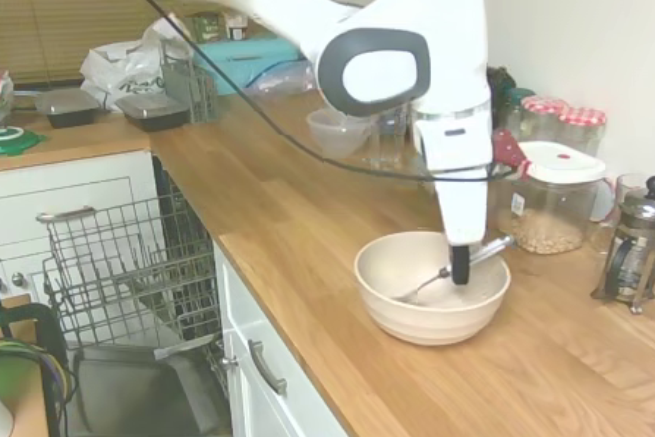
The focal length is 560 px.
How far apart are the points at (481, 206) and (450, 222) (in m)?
0.033
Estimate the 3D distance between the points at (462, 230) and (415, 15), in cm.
21.1
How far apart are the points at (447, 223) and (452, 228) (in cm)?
0.6
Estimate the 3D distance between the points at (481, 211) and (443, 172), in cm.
5.4
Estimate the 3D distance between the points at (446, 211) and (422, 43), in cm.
16.1
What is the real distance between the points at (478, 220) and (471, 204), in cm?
1.9
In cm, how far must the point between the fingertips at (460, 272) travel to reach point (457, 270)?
1.4
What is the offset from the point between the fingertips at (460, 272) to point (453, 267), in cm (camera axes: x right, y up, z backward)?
-1.3, 0.6, 1.5
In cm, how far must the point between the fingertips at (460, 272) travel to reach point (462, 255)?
3.5
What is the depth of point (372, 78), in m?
0.533
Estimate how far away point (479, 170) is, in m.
0.549
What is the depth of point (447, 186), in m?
0.552
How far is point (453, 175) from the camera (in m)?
0.552
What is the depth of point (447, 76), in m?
0.550
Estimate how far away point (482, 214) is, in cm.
55.6
